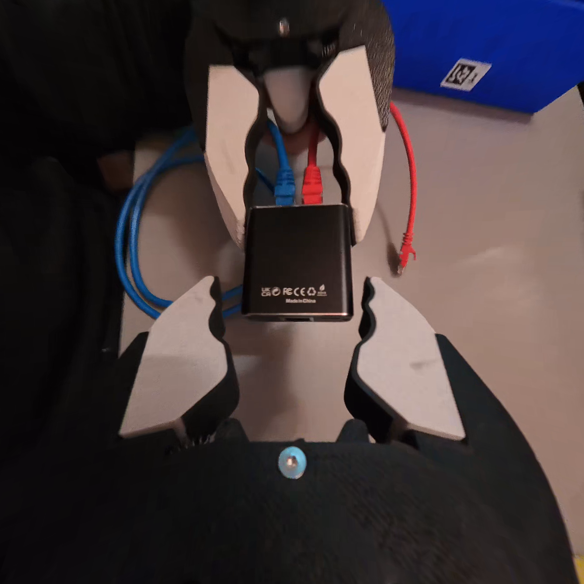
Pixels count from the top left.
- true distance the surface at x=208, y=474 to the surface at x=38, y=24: 29.1cm.
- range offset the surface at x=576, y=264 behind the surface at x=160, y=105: 8.0cm.
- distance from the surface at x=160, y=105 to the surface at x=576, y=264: 47.7cm.
